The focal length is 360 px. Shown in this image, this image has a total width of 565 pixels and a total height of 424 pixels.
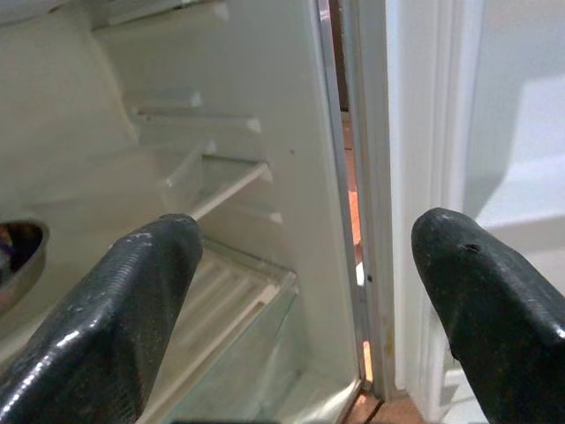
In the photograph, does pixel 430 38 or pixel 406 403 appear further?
pixel 406 403

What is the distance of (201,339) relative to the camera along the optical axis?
43.1 centimetres

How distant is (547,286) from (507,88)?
1.086 feet

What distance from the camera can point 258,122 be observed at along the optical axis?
41.8cm

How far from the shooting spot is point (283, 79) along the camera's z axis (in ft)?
1.198

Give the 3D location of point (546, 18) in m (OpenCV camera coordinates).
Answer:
(0.217, -0.159, 0.292)

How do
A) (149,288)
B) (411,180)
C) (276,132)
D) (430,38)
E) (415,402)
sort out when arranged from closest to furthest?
(149,288), (430,38), (411,180), (276,132), (415,402)

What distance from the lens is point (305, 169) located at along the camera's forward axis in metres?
0.419

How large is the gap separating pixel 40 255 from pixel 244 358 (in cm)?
28.1

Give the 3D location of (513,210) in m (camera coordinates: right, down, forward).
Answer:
(0.212, -0.001, 0.326)

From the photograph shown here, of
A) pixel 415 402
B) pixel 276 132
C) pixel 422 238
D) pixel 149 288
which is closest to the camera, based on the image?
pixel 149 288

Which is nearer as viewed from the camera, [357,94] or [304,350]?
[357,94]

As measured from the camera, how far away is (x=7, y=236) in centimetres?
33.8

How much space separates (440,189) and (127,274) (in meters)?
0.276

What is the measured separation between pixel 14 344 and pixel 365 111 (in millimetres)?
340

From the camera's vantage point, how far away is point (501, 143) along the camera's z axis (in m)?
0.353

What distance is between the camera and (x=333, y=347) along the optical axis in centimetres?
59.9

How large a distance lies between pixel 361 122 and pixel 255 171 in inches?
5.87

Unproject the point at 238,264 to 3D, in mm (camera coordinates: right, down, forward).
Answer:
(-69, 81, 547)

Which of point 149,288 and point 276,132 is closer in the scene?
point 149,288

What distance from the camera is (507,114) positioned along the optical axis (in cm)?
33.8

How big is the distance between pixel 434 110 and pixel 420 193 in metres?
0.081

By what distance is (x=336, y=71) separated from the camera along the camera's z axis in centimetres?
33.3
